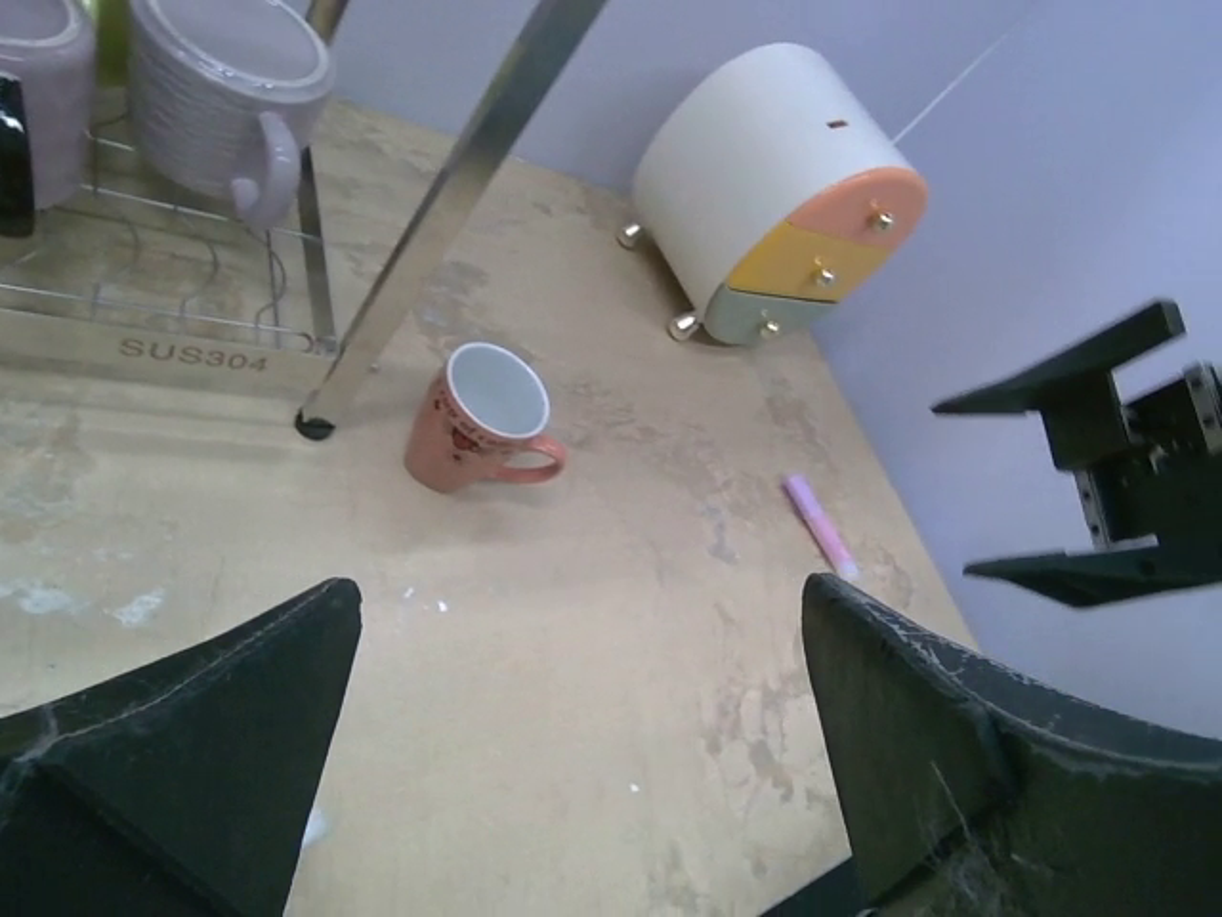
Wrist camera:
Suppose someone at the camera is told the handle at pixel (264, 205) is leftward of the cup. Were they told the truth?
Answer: yes
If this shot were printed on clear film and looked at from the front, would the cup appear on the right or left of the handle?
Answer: right
